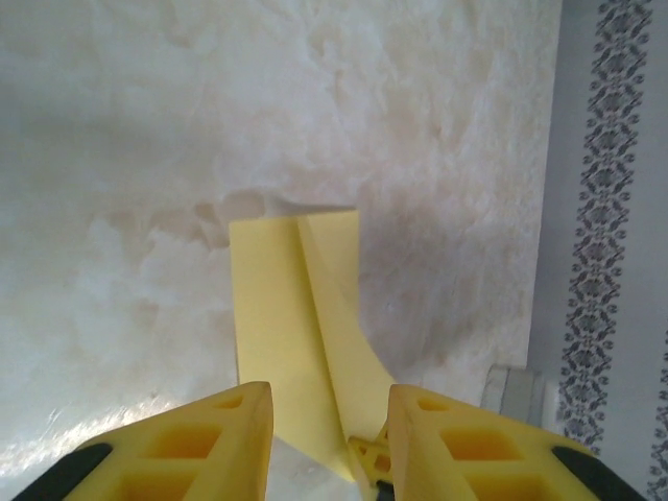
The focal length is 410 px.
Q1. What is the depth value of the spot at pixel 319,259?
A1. around 24.2 centimetres

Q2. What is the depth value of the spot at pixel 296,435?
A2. around 23.9 centimetres

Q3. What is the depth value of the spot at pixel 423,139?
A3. around 32.6 centimetres

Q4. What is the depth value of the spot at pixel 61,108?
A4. around 13.6 centimetres

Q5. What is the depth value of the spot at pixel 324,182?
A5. around 24.0 centimetres

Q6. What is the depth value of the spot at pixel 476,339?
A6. around 46.3 centimetres

